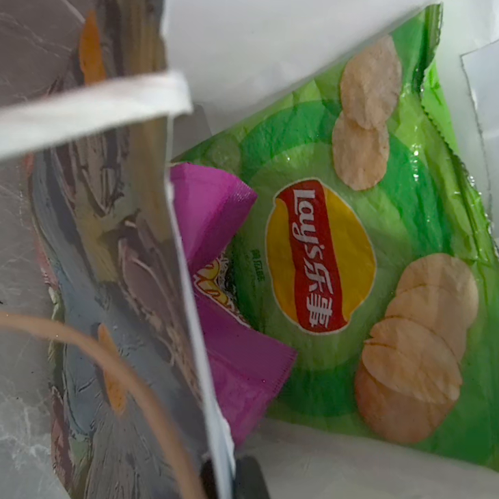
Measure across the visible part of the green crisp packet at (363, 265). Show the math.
Real size ≈ 13.5 cm
Edges: (236, 297), (489, 234)
Size in pixels = √((489 - 236)² + (297 - 234)²) = 261 px
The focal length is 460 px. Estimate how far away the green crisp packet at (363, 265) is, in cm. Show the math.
Depth = focal length · real size / size in pixels = 460 · 13.5 / 261 = 23.8 cm
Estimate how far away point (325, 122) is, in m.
0.225
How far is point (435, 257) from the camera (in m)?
0.203
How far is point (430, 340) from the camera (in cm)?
20.3
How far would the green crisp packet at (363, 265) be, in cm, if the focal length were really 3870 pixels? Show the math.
Depth = focal length · real size / size in pixels = 3870 · 13.5 / 261 = 200.2 cm
